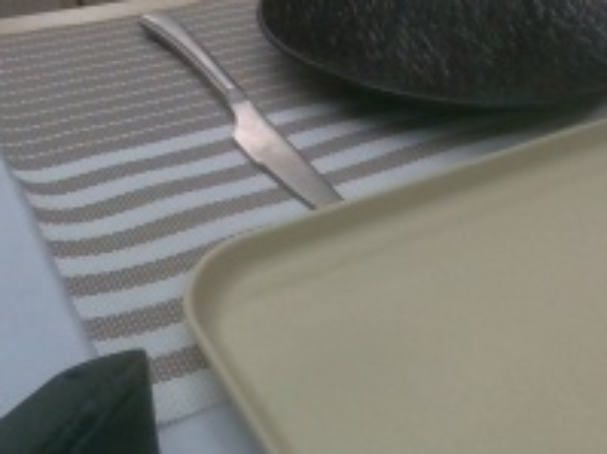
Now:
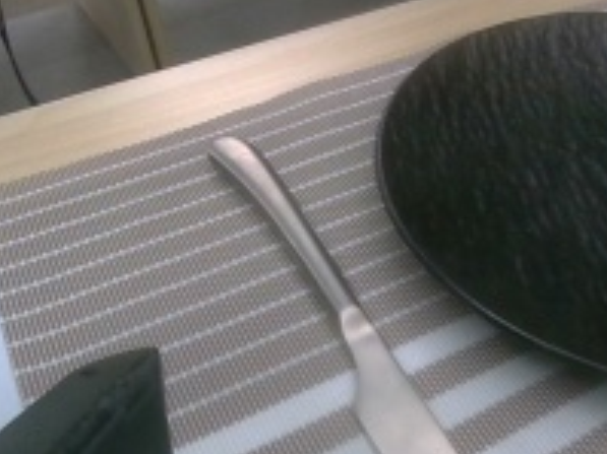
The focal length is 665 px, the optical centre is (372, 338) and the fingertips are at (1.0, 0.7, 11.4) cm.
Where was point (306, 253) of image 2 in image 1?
[206, 67]
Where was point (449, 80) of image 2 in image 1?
out of view
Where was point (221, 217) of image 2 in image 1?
[146, 57]
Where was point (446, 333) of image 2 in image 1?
[305, 109]
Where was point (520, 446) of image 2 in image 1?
[349, 155]
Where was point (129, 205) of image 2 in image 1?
[78, 49]
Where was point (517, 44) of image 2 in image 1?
out of view
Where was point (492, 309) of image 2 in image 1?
[344, 73]
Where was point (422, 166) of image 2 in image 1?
[292, 17]
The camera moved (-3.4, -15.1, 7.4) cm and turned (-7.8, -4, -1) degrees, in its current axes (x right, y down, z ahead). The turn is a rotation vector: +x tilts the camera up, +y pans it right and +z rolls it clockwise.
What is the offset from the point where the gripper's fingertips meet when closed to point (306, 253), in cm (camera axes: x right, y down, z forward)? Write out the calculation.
In image 1: (206, 67)
Lens distortion: small
Corrected for the turn = (206, 67) rotated by (7.8, 4, 1) degrees = (251, -43)
Parallax in y = -43 - 253 = -296 px
Pixels from centre = -43 - 338 = -381 px
Depth = (focal length * move down - pixels from centre * move ahead) / parallax = (665 * (-15.1) - (-381) * 7.4) / (-296) = (-10041.5 - (-2819.4)) / (-296) = -7222.1 / (-296) = 24.4 cm
Right of the camera = (x - centre x) * depth / focal length = (306 - 372) * 24.4 / 665 = -2.4 cm
Down from the camera = (y - centre y) * depth / focal length = (253 - 338) * 24.4 / 665 = -3.1 cm
From the fingertips = (right, down, depth) - fingertips = (-2.4, -3.1, 24.4) - (1.0, 0.7, 11.4) = (-3.4, -3.8, 13.0) cm
Between the fingers? no
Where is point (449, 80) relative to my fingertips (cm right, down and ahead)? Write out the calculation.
In image 1: out of view, so can't triangulate
Depth by eye ≈ 28.1 cm
Right of the camera = (x - centre x) * depth / focal length = (449 - 372) * 28.1 / 665 = 3.3 cm
Down from the camera = (y - centre y) * depth / focal length = (80 - 338) * 28.1 / 665 = -10.9 cm
From the fingertips = (right, down, depth) - fingertips = (3.3, -10.9, 28.1) - (1.0, 0.7, 11.4) = (2.3, -11.6, 16.7) cm
Between the fingers? no
